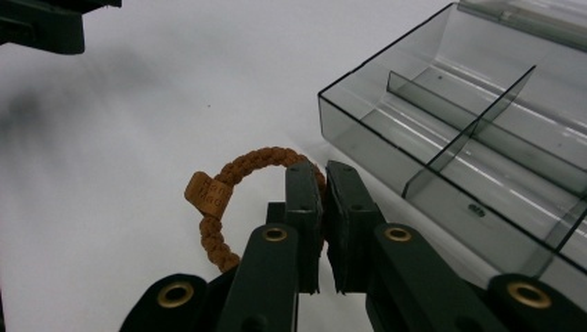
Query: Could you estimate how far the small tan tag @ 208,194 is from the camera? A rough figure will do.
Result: 10 centimeters.
